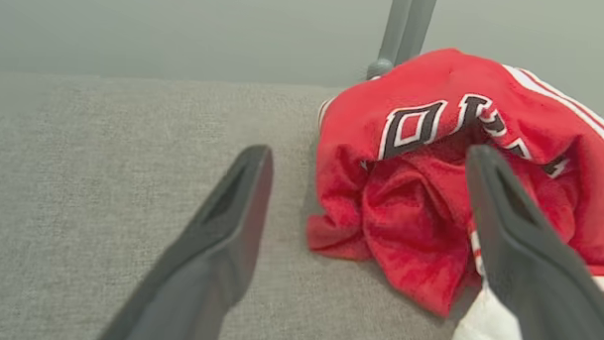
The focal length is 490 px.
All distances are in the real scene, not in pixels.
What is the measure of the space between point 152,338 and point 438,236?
0.603 ft

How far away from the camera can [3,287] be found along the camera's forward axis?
0.212 meters

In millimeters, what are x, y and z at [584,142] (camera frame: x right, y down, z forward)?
(131, -13, 211)

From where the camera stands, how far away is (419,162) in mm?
214

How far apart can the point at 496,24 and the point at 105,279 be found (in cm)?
68.5

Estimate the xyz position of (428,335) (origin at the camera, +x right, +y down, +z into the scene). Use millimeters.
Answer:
(57, 75, 218)

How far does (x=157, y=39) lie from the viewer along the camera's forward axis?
63.6cm

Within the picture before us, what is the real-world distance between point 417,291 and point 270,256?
0.072 meters

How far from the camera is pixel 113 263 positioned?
0.747ft

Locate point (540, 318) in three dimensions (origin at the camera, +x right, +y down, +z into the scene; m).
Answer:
(0.035, 0.022, 0.069)

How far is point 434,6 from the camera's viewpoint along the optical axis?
2.237 ft

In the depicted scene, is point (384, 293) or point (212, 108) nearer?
point (384, 293)

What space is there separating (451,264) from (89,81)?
0.919ft

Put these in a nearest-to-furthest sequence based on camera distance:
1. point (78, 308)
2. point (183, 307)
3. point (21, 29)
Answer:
point (183, 307), point (78, 308), point (21, 29)

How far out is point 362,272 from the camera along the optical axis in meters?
0.240

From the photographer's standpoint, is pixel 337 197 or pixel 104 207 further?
pixel 104 207

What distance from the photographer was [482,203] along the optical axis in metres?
0.091

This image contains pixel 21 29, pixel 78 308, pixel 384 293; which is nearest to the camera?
pixel 78 308

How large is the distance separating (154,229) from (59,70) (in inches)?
19.34

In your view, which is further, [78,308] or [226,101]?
[226,101]

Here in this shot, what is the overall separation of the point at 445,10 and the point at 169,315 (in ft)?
2.328

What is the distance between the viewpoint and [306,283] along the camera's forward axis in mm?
231

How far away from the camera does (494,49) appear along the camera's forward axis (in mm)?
743
